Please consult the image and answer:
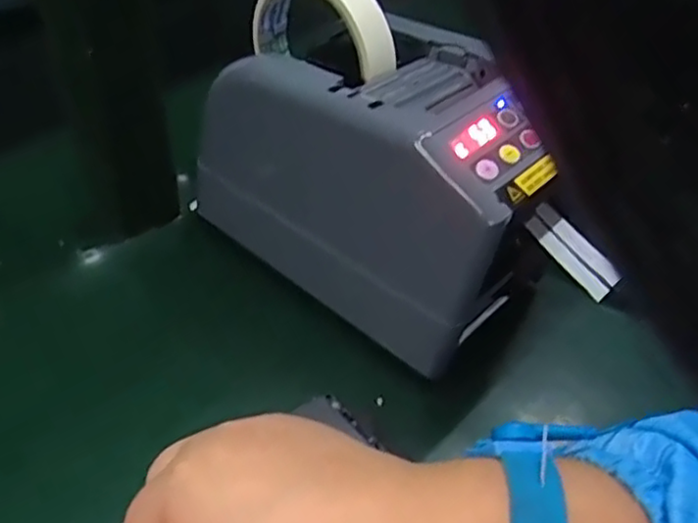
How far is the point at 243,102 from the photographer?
352mm

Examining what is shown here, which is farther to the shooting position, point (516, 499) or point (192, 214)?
point (192, 214)

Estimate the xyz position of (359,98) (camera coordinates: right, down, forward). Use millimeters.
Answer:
(5, -73, 303)

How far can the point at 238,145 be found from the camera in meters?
0.371

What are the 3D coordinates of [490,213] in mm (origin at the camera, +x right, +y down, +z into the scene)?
(58, -19, 278)

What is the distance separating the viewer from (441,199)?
0.293 meters

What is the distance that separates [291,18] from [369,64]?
0.083 meters

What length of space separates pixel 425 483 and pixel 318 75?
0.641 feet

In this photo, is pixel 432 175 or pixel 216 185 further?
pixel 216 185

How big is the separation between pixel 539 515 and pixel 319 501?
70 millimetres

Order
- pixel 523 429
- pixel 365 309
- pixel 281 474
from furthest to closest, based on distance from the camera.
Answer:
pixel 365 309 > pixel 523 429 > pixel 281 474

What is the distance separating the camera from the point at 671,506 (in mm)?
220

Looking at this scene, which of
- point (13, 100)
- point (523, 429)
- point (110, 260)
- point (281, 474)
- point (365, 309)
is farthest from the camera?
point (13, 100)

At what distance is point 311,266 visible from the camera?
1.234ft

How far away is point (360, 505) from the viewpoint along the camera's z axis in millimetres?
209

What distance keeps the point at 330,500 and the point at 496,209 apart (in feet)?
0.436

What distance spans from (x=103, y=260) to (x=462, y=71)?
0.772 feet

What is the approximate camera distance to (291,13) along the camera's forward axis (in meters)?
0.396

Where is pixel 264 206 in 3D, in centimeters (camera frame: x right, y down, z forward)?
(-4.8, -3.1, 38.3)

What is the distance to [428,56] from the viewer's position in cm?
36.6

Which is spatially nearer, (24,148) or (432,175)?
(432,175)

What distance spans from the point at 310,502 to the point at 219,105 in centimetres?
23.0

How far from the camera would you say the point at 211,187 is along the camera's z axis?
417 mm
